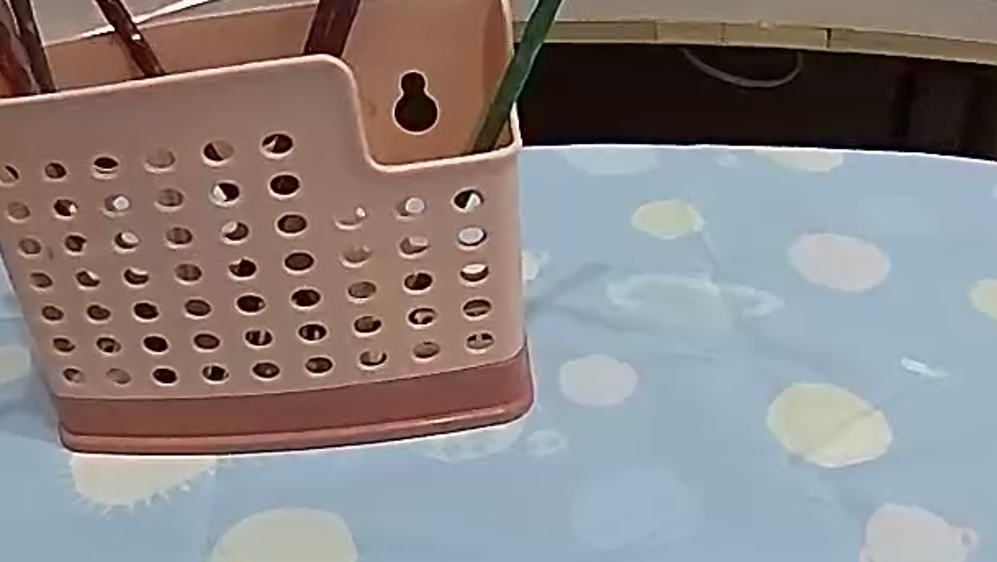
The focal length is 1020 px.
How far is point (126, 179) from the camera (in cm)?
30.7
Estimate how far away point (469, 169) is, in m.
0.312
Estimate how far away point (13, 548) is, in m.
0.346
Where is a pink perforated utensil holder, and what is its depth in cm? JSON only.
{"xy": [254, 249], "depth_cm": 32.4}
